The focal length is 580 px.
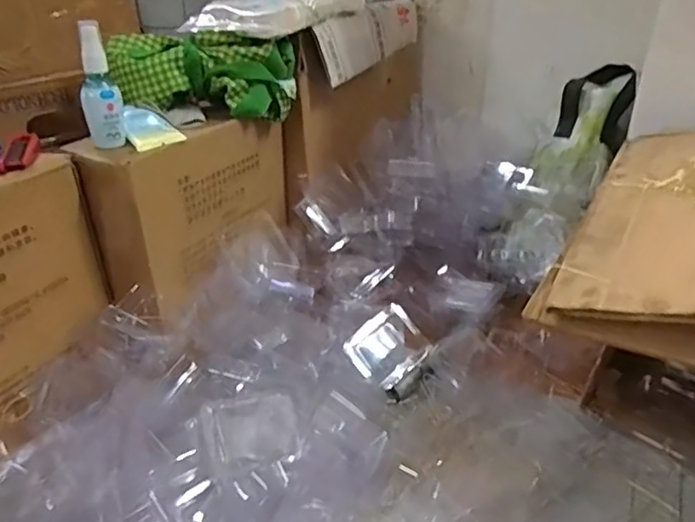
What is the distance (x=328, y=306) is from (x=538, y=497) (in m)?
0.312

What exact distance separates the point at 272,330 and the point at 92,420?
21.7 cm

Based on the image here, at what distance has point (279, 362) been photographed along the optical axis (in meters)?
0.638

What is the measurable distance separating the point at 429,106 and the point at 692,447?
68.4cm

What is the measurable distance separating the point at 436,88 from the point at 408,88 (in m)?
0.061

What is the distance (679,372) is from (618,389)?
2.63 inches

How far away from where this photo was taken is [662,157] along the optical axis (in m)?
0.635

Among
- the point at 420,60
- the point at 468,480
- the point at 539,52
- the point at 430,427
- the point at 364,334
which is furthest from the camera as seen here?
the point at 420,60

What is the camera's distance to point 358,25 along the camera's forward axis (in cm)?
82.2

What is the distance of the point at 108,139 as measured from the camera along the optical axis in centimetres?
60.4

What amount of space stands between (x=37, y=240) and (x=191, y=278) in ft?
0.598

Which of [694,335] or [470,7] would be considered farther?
[470,7]

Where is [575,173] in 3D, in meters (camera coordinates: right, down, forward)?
(0.318, -0.122, 0.834)

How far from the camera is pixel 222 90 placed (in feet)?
2.269

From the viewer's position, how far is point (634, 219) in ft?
1.787

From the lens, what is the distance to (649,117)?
0.771 m

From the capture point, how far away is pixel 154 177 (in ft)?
1.971

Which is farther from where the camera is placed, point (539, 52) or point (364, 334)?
point (539, 52)

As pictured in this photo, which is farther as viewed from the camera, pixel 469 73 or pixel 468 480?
pixel 469 73

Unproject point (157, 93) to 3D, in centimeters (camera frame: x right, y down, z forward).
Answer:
(-23.1, -20.3, 69.6)

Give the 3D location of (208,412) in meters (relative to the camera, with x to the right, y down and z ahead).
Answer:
(-0.136, 0.148, 0.550)

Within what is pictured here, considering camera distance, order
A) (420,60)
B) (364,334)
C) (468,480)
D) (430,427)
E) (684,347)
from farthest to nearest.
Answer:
(420,60) → (364,334) → (430,427) → (468,480) → (684,347)

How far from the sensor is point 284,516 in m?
0.490
